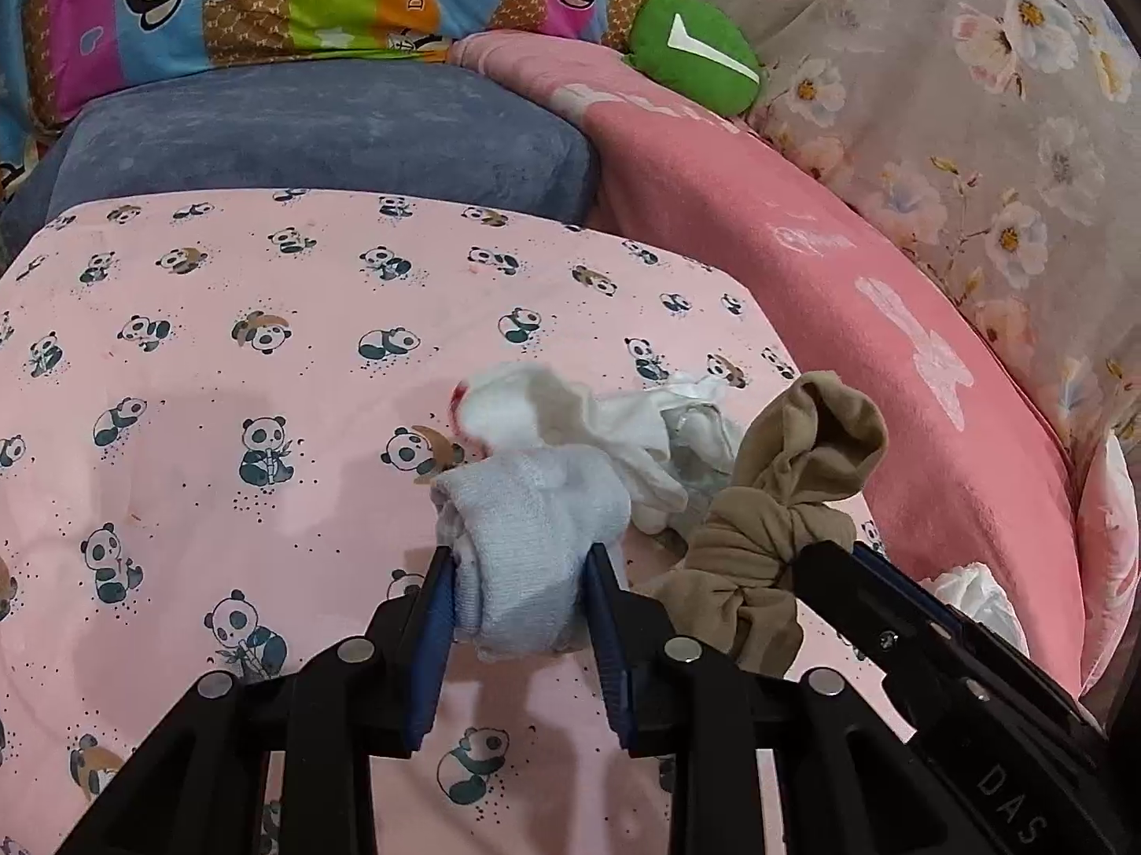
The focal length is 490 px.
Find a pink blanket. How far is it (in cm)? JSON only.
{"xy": [898, 341], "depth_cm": 40.1}
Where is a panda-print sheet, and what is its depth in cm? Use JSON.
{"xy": [178, 476], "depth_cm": 16.9}
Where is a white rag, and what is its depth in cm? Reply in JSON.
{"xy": [522, 519], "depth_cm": 11.0}
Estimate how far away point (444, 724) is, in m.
0.15
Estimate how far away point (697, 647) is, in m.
0.07
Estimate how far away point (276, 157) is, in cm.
36.2
